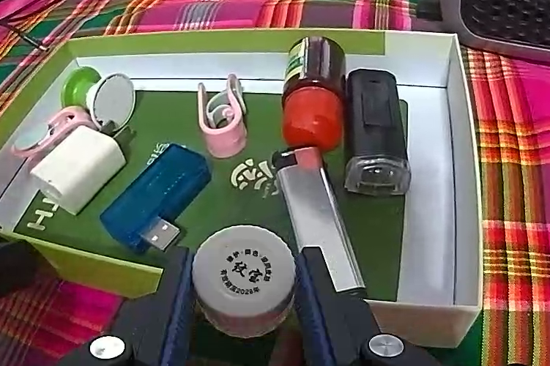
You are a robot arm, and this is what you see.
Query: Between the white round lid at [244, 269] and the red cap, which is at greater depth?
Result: The red cap
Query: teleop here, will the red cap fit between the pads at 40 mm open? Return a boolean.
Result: True
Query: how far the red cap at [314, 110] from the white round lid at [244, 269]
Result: Approximately 102 mm
